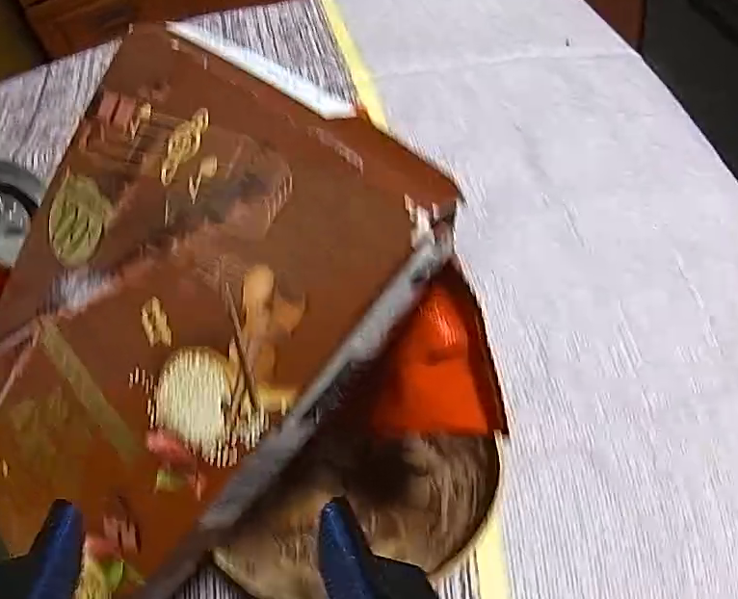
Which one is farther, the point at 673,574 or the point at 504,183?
the point at 504,183

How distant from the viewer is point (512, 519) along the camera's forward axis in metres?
0.206

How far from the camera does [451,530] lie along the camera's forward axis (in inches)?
7.26

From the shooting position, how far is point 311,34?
0.428 m

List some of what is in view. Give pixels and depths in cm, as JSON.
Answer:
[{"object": "brown shell bowl", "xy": [413, 527], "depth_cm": 19.1}, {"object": "orange packet", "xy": [442, 373], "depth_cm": 14.3}, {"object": "brown Pocky box", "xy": [192, 344], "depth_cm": 13.6}]

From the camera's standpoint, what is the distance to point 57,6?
1167 millimetres

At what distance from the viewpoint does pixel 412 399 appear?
0.146 meters

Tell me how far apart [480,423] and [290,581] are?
81 millimetres

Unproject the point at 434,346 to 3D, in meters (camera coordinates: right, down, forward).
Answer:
(0.016, 0.011, 0.143)

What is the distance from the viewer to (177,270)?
139 mm

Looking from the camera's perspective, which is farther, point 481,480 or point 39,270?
point 481,480

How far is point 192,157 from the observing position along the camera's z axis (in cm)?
13.9

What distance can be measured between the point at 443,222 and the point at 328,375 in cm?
4.0

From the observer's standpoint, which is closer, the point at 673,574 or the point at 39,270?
the point at 39,270

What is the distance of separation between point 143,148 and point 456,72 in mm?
285

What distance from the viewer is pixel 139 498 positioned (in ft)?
0.465

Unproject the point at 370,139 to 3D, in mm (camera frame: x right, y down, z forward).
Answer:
(2, -37, 134)

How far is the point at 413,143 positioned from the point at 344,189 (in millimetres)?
224
